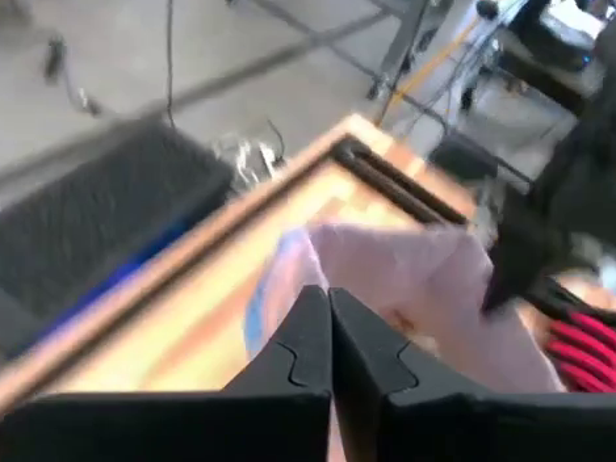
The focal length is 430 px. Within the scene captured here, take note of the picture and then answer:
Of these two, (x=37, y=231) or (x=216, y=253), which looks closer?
(x=216, y=253)

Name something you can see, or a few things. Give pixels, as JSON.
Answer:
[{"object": "bag", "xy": [394, 268]}]

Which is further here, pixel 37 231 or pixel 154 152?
pixel 154 152

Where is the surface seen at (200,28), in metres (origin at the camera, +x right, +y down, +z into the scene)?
(-0.637, -1.197, 2.482)

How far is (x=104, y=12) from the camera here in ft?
7.495

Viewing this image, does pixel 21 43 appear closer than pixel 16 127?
No

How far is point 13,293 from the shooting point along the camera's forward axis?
0.665 meters

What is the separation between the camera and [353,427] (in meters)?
0.075

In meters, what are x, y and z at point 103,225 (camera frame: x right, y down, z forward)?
(-0.394, -0.011, 0.800)

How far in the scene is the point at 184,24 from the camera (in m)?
2.453

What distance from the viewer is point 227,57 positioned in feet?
7.842

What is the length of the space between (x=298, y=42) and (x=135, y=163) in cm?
216.1

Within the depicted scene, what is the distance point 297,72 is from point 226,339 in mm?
2261

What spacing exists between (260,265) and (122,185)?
1.419 feet

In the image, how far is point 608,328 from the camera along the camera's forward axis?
688 mm

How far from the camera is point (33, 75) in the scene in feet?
5.943

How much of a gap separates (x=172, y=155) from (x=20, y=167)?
35.77 inches

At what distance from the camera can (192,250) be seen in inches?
22.92
